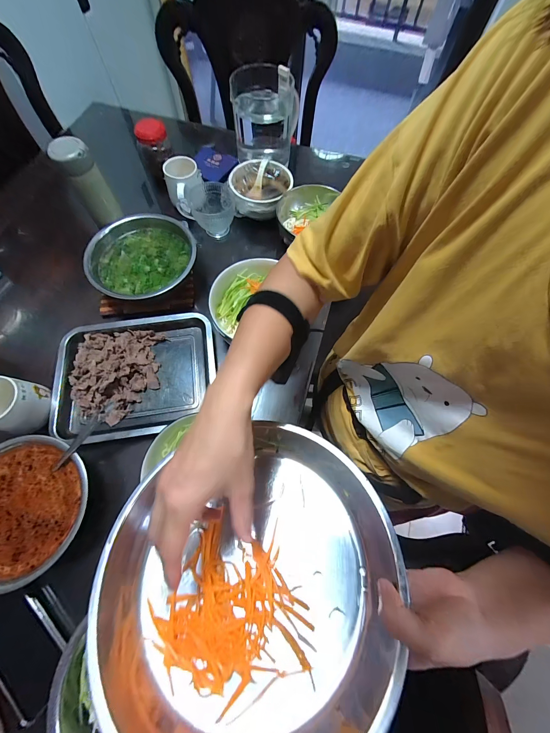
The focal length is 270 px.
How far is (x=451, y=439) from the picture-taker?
26.8 centimetres

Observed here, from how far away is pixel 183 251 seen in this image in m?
0.607

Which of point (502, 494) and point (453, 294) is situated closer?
point (453, 294)

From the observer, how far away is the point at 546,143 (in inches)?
5.71

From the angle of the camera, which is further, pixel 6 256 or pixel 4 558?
pixel 6 256

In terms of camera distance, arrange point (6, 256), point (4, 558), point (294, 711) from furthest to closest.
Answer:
point (6, 256), point (4, 558), point (294, 711)

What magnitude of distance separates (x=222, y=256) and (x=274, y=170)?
0.825ft

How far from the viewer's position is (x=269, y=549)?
0.296m

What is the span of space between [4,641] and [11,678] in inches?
1.89

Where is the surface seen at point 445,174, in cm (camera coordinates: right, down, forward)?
(11.6, -13.0, 18.3)

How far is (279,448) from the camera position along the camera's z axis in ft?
1.136

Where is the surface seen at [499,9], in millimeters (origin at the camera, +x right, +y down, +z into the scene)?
(867, -1380, 1043)

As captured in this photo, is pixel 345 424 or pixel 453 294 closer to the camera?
pixel 453 294

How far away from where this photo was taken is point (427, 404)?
290 mm

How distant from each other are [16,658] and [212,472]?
48.5 cm

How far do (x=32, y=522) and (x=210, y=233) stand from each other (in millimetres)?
669

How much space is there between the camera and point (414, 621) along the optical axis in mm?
209

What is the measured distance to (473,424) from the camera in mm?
245

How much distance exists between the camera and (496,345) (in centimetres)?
19.3

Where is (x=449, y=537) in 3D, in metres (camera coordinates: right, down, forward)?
(0.254, 0.249, 0.394)

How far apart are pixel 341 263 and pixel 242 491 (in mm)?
235

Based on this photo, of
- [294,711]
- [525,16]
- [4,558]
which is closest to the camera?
[525,16]

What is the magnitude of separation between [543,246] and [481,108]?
0.090 metres
